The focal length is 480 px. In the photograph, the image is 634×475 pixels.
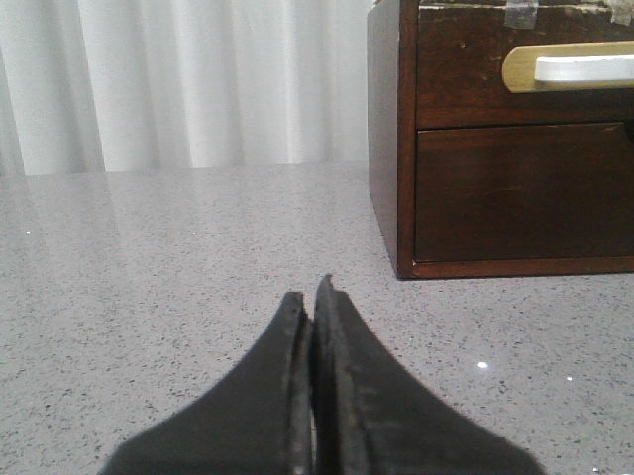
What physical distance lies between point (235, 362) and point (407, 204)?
0.163 m

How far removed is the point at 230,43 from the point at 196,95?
97 mm

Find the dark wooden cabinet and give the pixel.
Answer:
(388,139)

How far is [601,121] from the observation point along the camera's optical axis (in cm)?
33.1

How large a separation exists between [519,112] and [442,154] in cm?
5.7

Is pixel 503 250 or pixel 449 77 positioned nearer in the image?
pixel 449 77

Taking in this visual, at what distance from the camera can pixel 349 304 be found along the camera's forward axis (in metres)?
0.105

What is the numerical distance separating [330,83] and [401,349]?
21.65 inches

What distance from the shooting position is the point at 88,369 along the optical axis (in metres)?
0.287

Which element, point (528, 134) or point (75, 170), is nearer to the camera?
point (528, 134)

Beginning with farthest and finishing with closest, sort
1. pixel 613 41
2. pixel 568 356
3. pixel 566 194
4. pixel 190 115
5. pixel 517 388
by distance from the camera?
1. pixel 190 115
2. pixel 566 194
3. pixel 613 41
4. pixel 568 356
5. pixel 517 388

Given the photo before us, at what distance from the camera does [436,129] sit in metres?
0.336

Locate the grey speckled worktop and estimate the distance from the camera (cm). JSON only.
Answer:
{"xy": [150, 298], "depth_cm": 37.0}

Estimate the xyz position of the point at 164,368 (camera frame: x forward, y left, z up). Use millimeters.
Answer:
(284, 89, -89)

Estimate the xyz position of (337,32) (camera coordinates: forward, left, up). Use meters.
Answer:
(0.731, -0.029, 0.275)

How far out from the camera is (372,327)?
314 millimetres

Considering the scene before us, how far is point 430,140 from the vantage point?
0.337 m

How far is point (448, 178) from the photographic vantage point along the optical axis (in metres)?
0.345

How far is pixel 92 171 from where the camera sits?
81.5 centimetres
